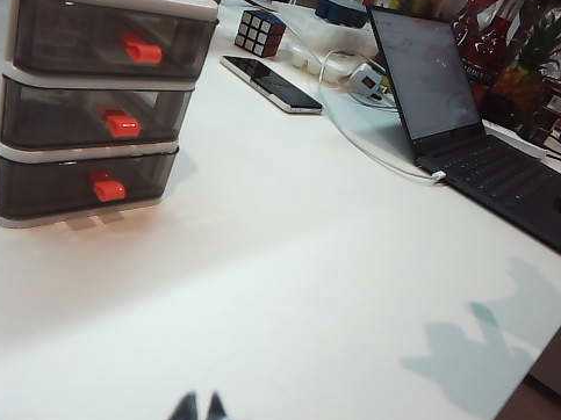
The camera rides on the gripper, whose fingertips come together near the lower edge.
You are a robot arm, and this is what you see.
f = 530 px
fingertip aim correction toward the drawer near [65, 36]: 9.3 cm to the left, 2.2 cm up
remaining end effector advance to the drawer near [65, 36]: 22.2 cm
